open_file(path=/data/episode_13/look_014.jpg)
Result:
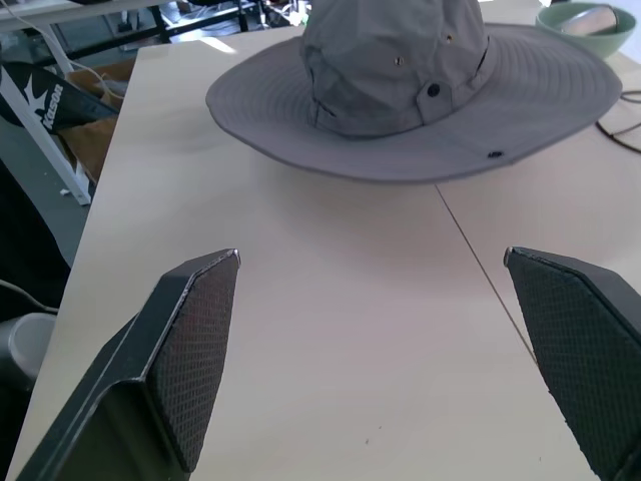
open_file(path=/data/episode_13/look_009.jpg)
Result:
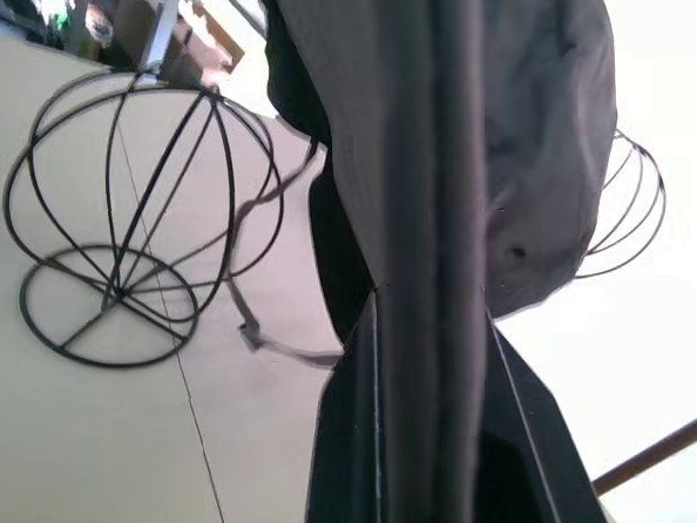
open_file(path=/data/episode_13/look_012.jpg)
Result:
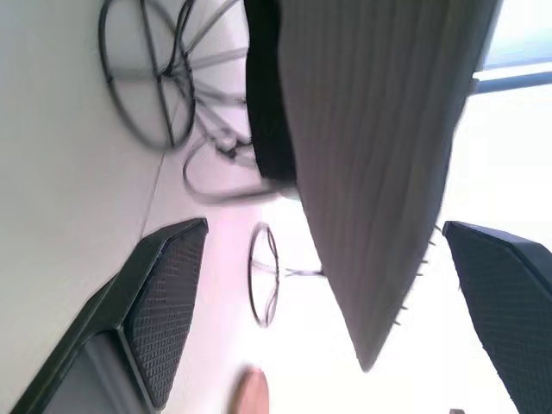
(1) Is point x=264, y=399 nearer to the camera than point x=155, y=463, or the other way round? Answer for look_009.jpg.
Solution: I'd say point x=155, y=463.
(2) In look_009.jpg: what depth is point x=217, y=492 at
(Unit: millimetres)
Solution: Looks like 290 mm.
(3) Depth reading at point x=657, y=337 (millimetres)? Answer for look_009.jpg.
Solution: It's about 653 mm away.
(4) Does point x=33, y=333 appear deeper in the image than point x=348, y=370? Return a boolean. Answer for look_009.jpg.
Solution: True
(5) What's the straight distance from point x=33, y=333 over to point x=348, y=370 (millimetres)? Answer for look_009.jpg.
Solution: It comes to 312 mm.
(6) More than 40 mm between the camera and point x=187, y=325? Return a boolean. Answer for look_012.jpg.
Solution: True
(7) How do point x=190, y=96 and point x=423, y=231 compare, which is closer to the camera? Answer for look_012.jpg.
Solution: I'd say point x=423, y=231.
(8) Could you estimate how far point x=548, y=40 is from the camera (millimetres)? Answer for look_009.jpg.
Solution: Roughly 126 mm from the viewpoint.
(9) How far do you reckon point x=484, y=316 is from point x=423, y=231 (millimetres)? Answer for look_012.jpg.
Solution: It comes to 25 mm.
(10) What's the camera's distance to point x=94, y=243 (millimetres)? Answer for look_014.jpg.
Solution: Close to 386 mm.
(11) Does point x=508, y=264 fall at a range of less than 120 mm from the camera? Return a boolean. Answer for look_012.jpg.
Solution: True
